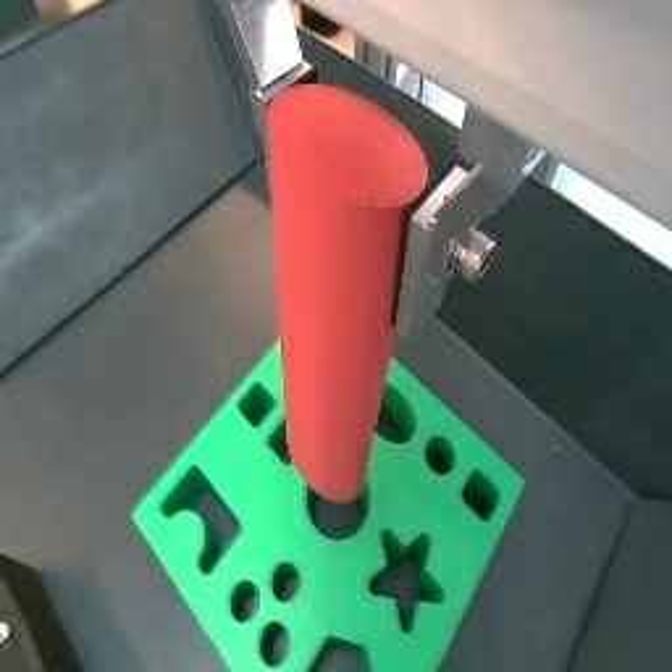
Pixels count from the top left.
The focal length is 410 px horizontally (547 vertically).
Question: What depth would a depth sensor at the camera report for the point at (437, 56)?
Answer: Roughly 7.6 cm from the viewpoint.

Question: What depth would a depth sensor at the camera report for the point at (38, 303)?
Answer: Roughly 45.4 cm from the viewpoint.

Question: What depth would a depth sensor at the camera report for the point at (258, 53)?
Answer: Roughly 12.6 cm from the viewpoint.

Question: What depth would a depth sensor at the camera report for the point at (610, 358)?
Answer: Roughly 35.7 cm from the viewpoint.

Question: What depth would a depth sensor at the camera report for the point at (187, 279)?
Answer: Roughly 49.6 cm from the viewpoint.

